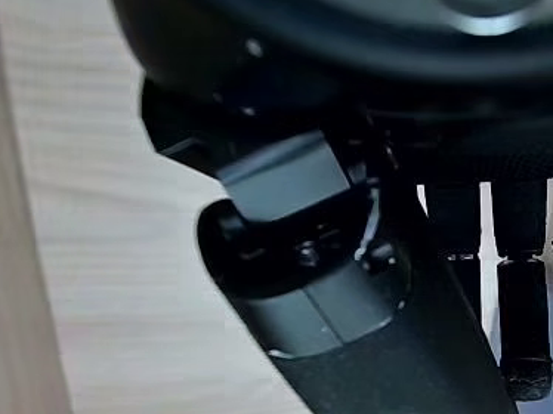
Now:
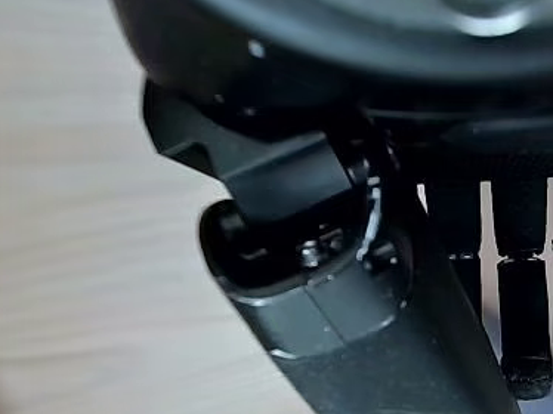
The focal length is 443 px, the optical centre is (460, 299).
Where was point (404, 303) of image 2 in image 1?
on the gripper
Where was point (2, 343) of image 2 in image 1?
[49, 164]
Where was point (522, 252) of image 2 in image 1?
on the gripper
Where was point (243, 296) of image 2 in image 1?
on the gripper
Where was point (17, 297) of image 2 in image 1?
[77, 118]
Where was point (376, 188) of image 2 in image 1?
on the gripper
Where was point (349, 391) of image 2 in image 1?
on the gripper
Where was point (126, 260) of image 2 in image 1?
hidden
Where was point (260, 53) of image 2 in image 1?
on the gripper
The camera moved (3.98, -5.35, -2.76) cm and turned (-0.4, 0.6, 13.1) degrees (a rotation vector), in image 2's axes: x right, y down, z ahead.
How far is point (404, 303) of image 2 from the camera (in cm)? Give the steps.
Same point in image 1: it moves with the camera, so can't triangulate
Depth by eye ~ 6.2 cm
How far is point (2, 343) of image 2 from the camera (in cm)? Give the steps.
Same point in image 1: (49, 164)
Lens distortion: small
Corrected for the turn = (49, 164) rotated by (0.4, -0.6, -13.1) degrees = (19, 258)
Parallax in y = 258 - 343 = -85 px
Pixels from centre = 258 - 299 = -41 px
Depth = (focal length * move down - pixels from centre * move ahead) / parallax = (443 * (-5.35) - (-41) * (-2.76)) / (-85) = (-2370.05 - 113.16) / (-85) = -2483.21 / (-85) = 29.2 cm
